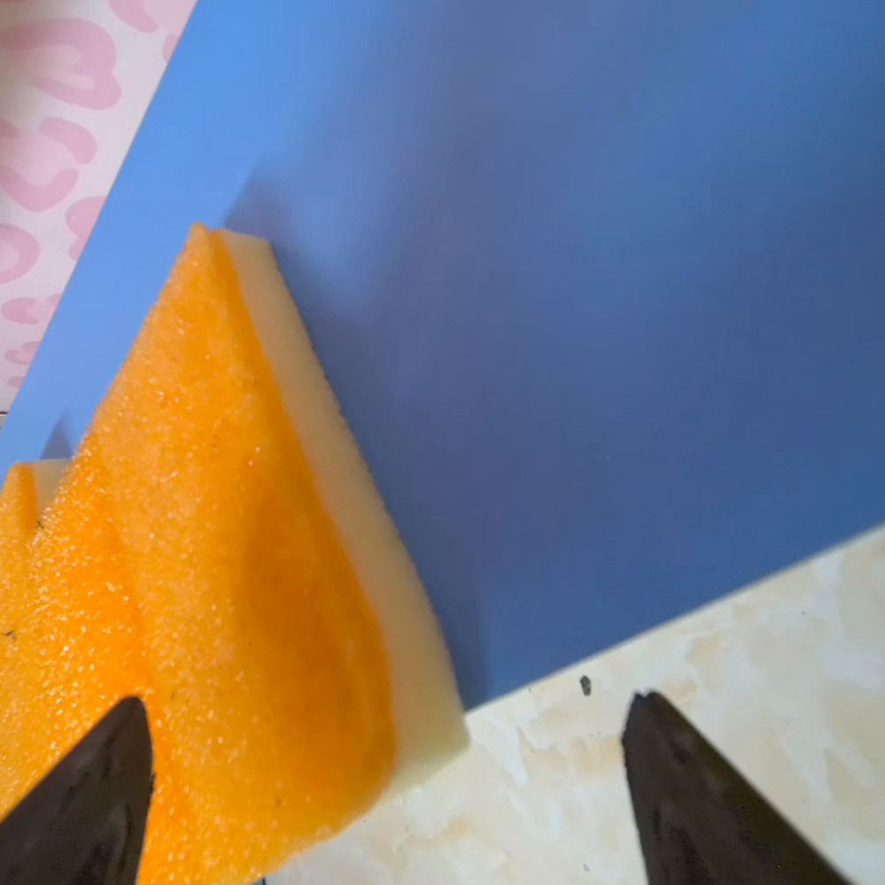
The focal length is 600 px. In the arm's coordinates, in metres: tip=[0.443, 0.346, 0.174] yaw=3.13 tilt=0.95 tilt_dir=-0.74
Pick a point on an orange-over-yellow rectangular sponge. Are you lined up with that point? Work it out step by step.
Orange-over-yellow rectangular sponge: pixel (209, 581)
Spot straight below the gripper: (380, 730)
Offset right in the picture ≈ -0.047 m
Offset up in the picture ≈ 0.015 m
Picture right, in the arm's axes = (cos(yaw), sin(yaw)) = (cos(3.13), sin(3.13)) = (-1.000, 0.012)
Picture up, in the arm's axes = (-sin(yaw), cos(yaw)) = (-0.012, -1.000)
Move = offset right × picture right + offset up × picture up = -0.047 × (-1.000, 0.012) + 0.015 × (-0.012, -1.000) = (0.047, -0.016) m
Target = tip + move = (0.443, 0.346) + (0.047, -0.016) = (0.490, 0.330) m
Length of the move = √(0.047² + (-0.016)²) = 0.050 m
Lined up (within 0.02 m)? 0.050 ≥ 0.02, so no
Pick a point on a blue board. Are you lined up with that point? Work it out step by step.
Blue board: pixel (735, 175)
Spot straight below the gripper: (380, 730)
Offset right in the picture ≈ 0.049 m
Offset up in the picture ≈ 0.075 m
Picture right, in the arm's axes = (cos(yaw), sin(yaw)) = (cos(3.13), sin(3.13)) = (-1.000, 0.012)
Picture up, in the arm's axes = (-sin(yaw), cos(yaw)) = (-0.012, -1.000)
Move = offset right × picture right + offset up × picture up = 0.049 × (-1.000, 0.012) + 0.075 × (-0.012, -1.000) = (-0.050, -0.074) m
Target = tip + move = (0.443, 0.346) + (-0.050, -0.074) = (0.393, 0.272) m
Length of the move = √((-0.050)² + (-0.074)²) = 0.089 m
Lined up (within 0.02 m)? 0.089 ≥ 0.02, so no
